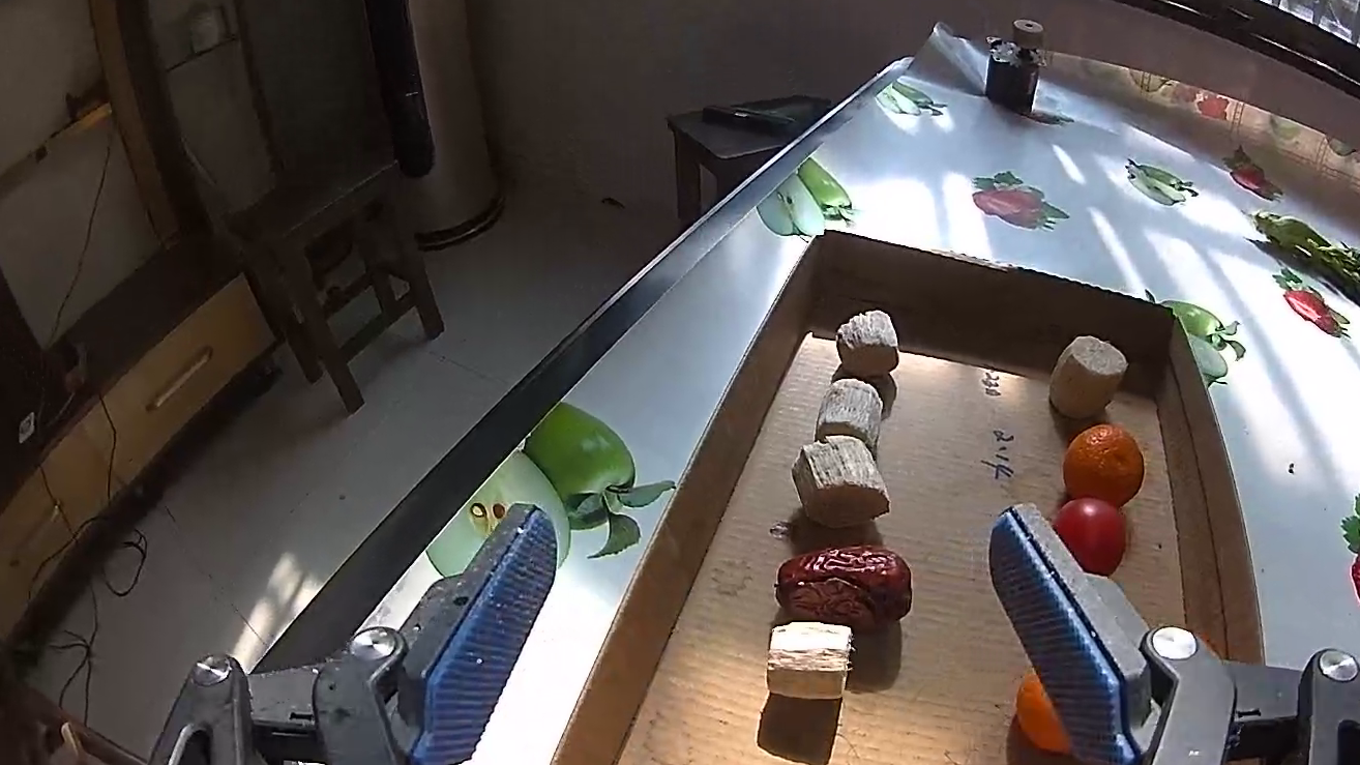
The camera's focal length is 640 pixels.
The true width of the pale cut chunk at (836, 477) is 1.1 inches.
The tomato at (1089, 524) has a depth from the camera of 8.0 inches.
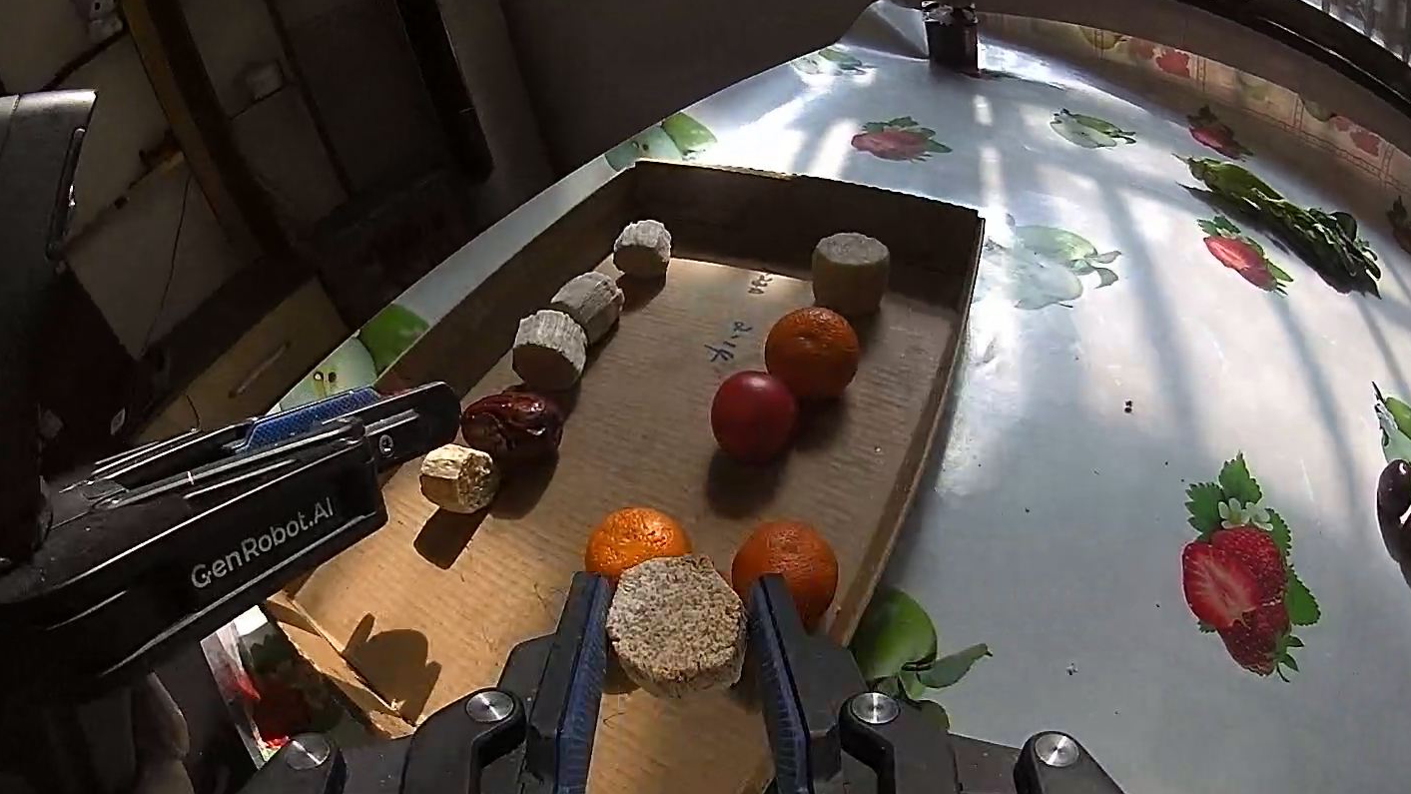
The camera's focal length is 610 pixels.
The true width of the red tomato at (757, 409) is 1.1 inches.
The red tomato at (757, 409) has a depth from the camera of 8.0 inches.
